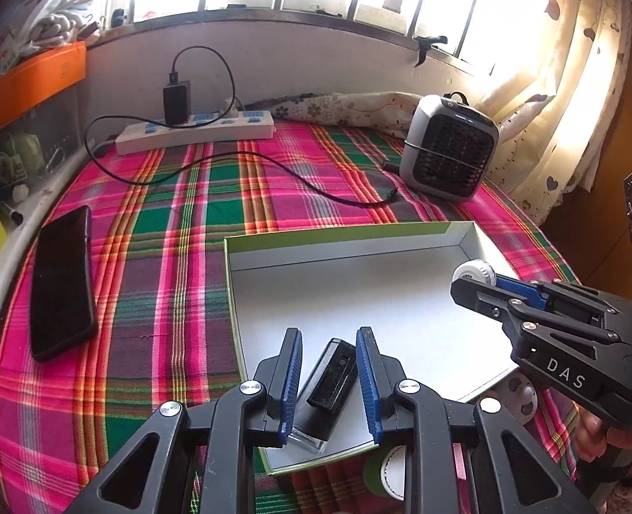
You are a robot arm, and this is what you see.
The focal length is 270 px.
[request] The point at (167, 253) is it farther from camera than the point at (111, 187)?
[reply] Nope.
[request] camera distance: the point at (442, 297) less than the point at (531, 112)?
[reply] Yep.
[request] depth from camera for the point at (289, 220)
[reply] 25.0 cm.
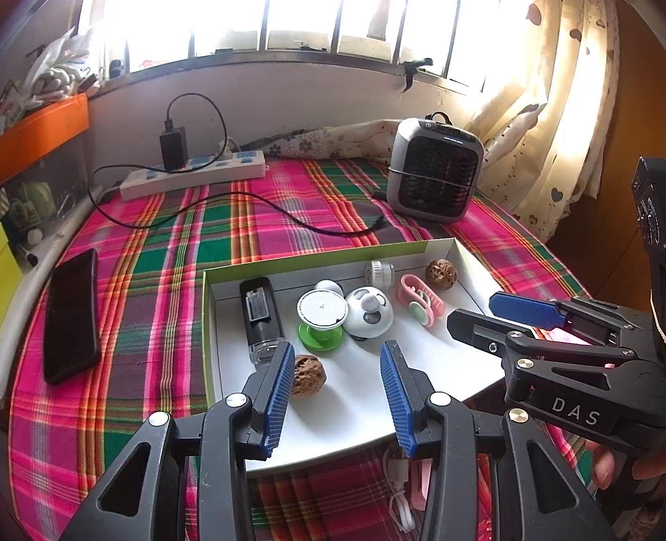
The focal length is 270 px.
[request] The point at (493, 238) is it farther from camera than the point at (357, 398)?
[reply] Yep.
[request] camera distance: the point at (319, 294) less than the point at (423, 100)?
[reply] Yep.
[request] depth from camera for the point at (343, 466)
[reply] 12.8 cm.
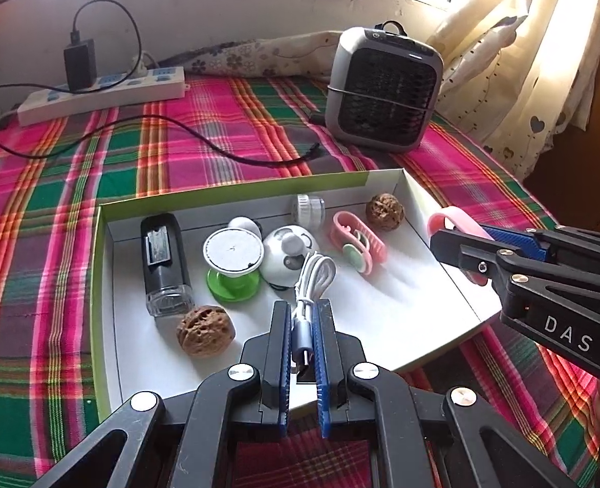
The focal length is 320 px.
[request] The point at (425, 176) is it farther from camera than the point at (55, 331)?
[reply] Yep.
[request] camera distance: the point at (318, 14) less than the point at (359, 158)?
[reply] Nope.
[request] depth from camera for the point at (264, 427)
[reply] 6.7 cm.
